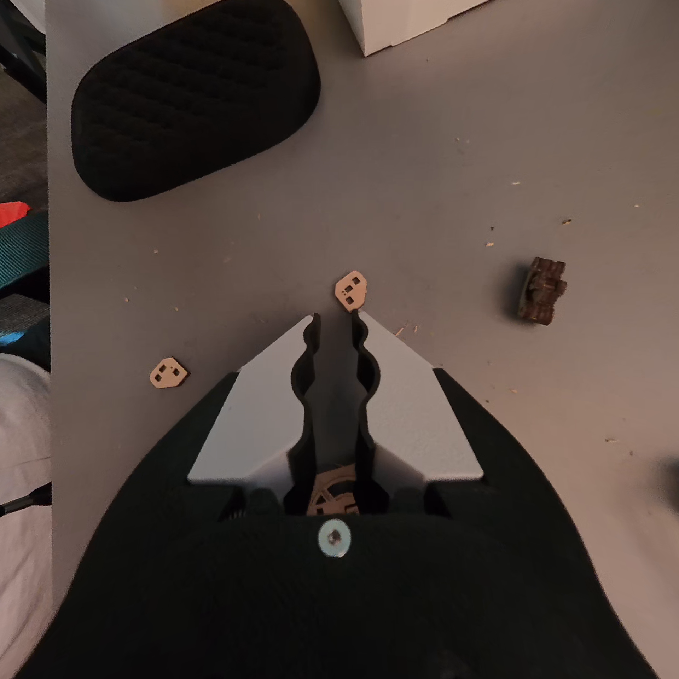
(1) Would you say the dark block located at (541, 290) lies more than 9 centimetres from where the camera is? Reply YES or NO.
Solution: YES
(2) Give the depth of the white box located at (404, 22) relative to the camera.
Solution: 18.2 centimetres
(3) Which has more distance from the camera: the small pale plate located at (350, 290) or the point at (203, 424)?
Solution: The small pale plate located at (350, 290)
